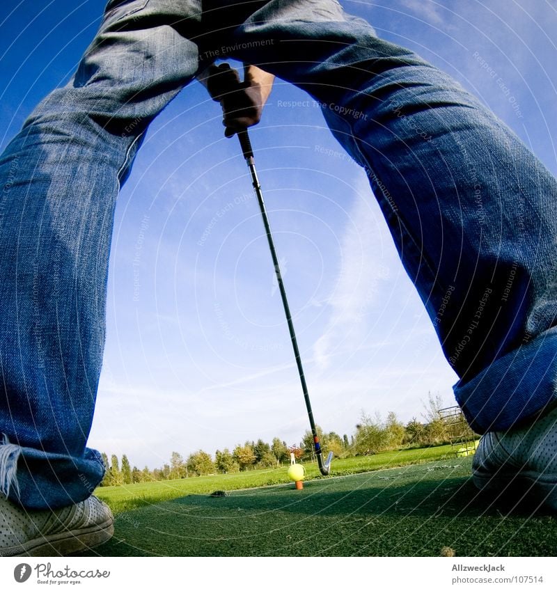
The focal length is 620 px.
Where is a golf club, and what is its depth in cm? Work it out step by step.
Position in the image: (285, 302)
Opposite edges: (243, 132), (326, 475)
Apparent span = √((326 - 243)² + (475 - 132)²) = 353 px
Real span ≈ 72.0 cm
Distance from the camera = focal length × real span / apparent span = 620 × 72.0 / 353 = 126.5 cm
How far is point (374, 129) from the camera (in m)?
0.788
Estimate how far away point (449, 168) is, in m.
0.741
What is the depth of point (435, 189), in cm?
74.6
